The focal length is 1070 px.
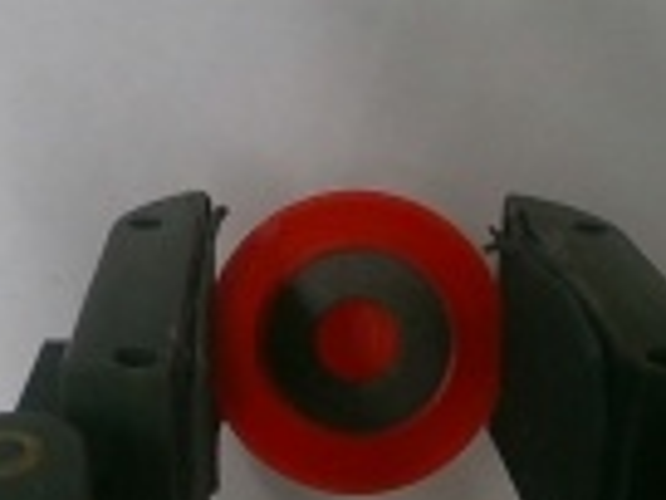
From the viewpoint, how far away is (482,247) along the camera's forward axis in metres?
0.13

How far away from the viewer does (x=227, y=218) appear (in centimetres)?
12.6

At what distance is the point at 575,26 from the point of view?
0.426 feet

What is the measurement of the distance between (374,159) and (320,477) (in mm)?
50

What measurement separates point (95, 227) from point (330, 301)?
4.8 cm

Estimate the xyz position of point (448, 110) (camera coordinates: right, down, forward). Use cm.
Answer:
(1.4, -1.7, 12.8)

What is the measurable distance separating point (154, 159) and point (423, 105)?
0.107ft

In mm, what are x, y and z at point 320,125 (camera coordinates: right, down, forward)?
(-2, -15, 127)

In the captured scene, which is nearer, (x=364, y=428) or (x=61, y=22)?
(x=364, y=428)

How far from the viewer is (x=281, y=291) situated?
86mm

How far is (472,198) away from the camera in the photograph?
128 mm

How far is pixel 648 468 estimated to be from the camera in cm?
7.5

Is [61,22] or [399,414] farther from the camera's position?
[61,22]

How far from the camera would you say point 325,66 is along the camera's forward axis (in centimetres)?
12.7

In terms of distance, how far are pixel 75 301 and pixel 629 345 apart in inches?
2.76

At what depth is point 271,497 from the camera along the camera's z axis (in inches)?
4.94

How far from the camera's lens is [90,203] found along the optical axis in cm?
12.4

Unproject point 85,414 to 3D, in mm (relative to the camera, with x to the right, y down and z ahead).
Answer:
(-17, 11, 72)

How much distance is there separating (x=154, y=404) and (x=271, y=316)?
17 millimetres

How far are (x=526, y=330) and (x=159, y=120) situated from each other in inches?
2.19
